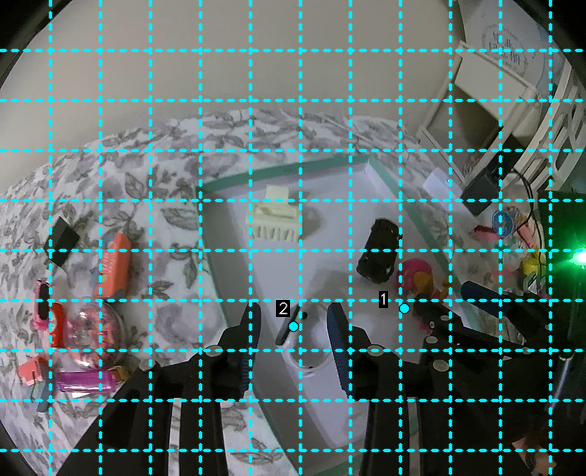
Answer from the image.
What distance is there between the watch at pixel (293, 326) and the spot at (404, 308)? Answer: Around 130 mm.
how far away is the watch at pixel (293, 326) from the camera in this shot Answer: Around 159 mm.
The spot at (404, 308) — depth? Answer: Around 212 mm.
